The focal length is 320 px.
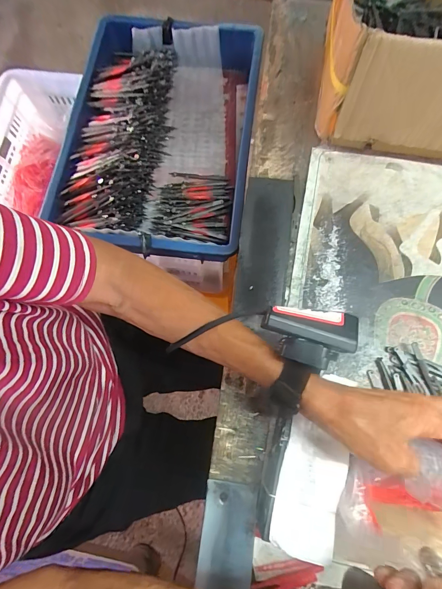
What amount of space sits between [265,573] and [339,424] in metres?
0.194

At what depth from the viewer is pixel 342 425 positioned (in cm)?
22.4

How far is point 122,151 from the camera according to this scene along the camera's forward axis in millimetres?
449

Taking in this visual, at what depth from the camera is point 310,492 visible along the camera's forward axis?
28.3cm

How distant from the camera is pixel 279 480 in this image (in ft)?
0.941

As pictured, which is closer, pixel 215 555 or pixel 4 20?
pixel 215 555

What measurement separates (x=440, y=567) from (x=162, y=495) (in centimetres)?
36.0

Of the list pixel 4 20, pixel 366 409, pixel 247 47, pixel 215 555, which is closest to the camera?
pixel 366 409

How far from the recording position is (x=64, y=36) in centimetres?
127.9

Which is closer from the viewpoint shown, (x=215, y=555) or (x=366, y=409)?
(x=366, y=409)

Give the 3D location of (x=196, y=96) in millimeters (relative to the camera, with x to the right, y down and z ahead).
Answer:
(-44, -356, 568)

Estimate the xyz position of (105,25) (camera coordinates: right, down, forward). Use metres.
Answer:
(-0.193, -0.451, 0.531)

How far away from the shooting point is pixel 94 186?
0.446m

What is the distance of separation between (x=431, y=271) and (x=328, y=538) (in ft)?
1.018

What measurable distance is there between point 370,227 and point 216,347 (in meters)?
0.270

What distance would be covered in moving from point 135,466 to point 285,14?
2.330ft

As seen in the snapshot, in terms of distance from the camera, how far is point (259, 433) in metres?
0.340

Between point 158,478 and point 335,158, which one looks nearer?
point 335,158

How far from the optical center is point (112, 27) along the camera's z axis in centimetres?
53.7

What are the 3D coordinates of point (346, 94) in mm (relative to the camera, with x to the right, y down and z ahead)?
(142, -227, 358)

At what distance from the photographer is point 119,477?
454mm

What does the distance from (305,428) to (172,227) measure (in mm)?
336

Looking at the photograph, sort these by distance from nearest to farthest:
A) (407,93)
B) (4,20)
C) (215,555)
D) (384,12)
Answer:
(215,555), (407,93), (384,12), (4,20)
